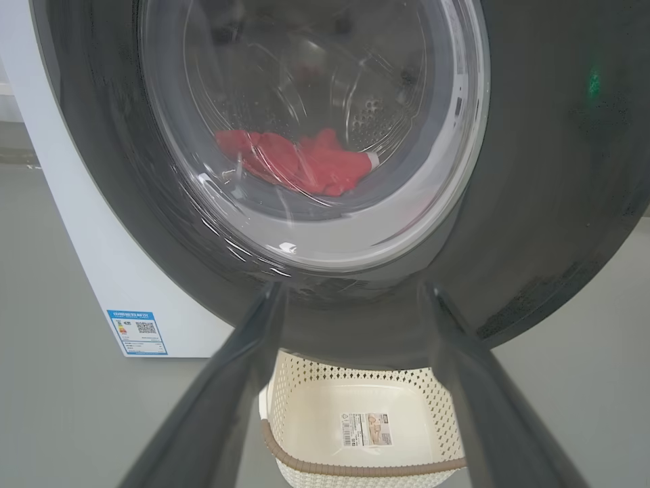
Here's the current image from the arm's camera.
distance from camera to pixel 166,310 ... 51 cm.
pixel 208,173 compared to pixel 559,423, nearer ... Pixel 208,173.
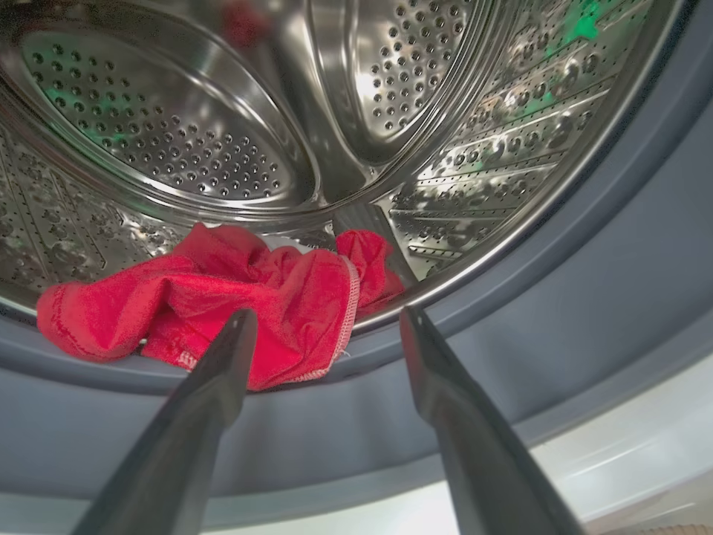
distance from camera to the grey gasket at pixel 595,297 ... 14 cm.
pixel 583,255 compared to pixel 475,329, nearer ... Pixel 583,255.
